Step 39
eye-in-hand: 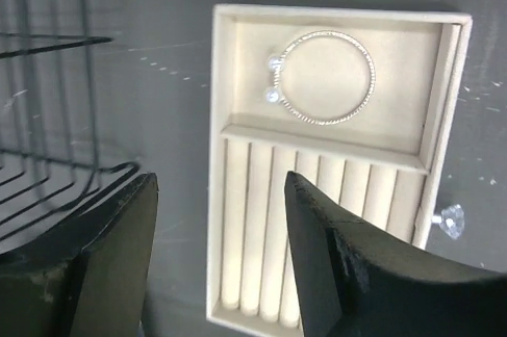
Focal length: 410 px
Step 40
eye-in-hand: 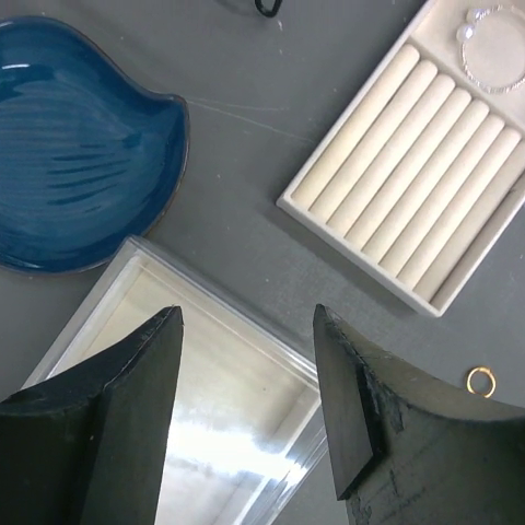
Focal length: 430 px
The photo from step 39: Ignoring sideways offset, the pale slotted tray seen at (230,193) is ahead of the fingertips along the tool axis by 2.7 inches.
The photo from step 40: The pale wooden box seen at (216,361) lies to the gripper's left.
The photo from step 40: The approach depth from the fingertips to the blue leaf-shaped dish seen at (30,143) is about 6.3 inches.
